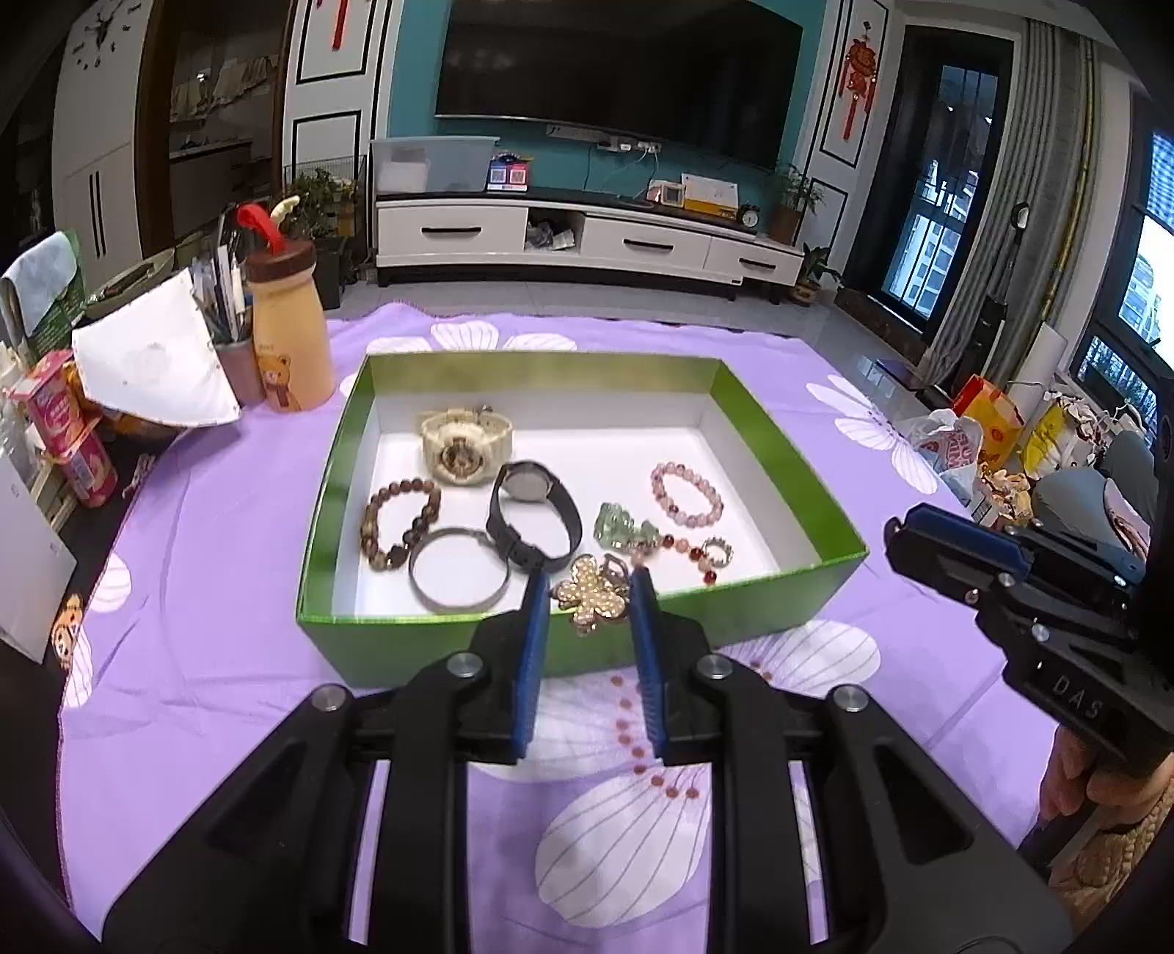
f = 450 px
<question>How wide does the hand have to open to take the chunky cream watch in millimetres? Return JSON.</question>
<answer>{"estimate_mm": 60}</answer>
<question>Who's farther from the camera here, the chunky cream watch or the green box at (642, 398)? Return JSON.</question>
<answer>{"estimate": "green box"}</answer>
